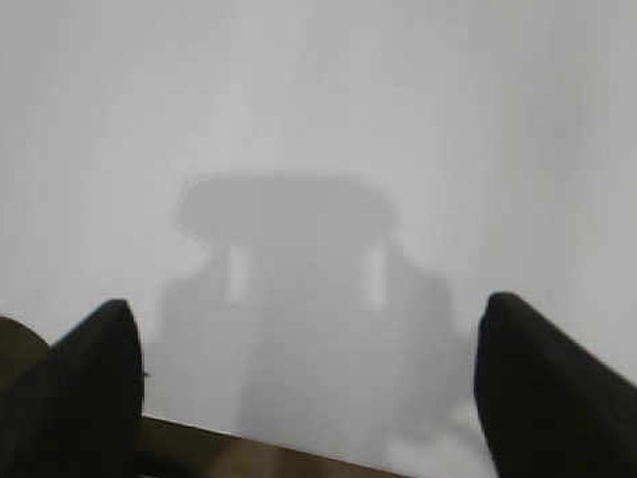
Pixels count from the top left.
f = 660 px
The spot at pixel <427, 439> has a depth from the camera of 248 mm.
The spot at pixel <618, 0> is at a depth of 295 mm.
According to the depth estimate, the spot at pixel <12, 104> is 277 mm from the camera.
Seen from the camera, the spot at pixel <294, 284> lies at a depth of 261 mm.
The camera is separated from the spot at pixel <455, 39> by 289 mm.
